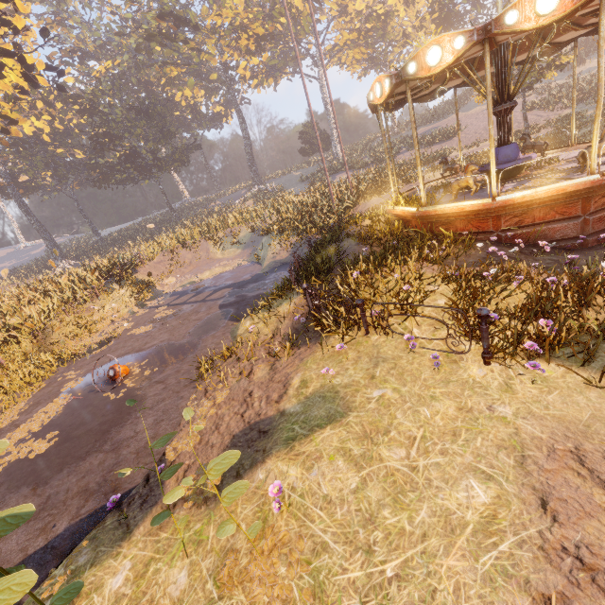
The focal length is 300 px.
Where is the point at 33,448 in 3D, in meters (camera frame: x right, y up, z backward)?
(-6.06, -3.29, -6.82)

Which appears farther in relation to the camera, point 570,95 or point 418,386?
point 570,95

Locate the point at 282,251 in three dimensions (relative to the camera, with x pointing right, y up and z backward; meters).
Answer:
(-1.09, 2.72, -16.30)

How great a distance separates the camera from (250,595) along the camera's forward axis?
2.75 m

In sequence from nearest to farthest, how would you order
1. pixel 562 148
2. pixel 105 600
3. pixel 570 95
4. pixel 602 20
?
1. pixel 105 600
2. pixel 602 20
3. pixel 562 148
4. pixel 570 95

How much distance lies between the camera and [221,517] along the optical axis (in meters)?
3.77

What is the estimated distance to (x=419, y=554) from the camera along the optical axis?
263 cm

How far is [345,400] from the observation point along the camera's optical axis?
4.59 meters

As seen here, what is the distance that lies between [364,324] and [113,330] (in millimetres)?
12668

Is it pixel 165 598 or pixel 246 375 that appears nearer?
pixel 165 598

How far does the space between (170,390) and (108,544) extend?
358 centimetres

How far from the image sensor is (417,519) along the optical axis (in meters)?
2.88

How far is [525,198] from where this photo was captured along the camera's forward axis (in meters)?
7.21

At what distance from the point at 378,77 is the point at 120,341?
1274 centimetres

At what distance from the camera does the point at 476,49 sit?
281 inches

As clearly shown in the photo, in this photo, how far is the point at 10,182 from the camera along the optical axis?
38.9 metres

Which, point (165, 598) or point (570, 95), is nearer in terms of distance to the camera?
point (165, 598)

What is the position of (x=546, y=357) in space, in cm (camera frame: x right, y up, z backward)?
(331, -75, -409)

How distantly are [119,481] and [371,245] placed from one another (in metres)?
9.31

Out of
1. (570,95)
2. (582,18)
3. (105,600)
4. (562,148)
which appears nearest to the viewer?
(105,600)

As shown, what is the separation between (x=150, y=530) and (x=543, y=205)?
1031cm

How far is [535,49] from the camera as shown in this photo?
359 inches

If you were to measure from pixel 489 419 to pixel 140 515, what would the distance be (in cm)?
487
